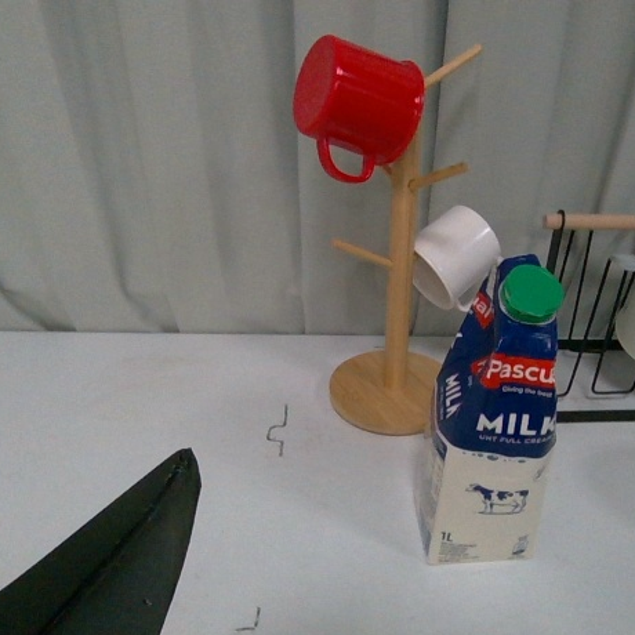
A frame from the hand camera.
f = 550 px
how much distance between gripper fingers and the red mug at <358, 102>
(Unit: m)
~0.310 metres.

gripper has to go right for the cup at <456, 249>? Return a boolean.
True

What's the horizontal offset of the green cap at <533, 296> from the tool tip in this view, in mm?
Right by 79 millimetres.

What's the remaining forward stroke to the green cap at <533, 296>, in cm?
~17.9 centimetres.

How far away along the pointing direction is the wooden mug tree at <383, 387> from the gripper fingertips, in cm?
~36.5 centimetres.

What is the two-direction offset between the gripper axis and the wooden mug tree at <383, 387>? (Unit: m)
Right by 0.011 metres, then down by 0.239 metres.

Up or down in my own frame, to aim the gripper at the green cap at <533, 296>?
Down.

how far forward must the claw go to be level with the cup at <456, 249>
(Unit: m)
~0.368 metres.

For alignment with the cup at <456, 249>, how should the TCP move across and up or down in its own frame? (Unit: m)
Right by 0.071 metres, then down by 0.099 metres.

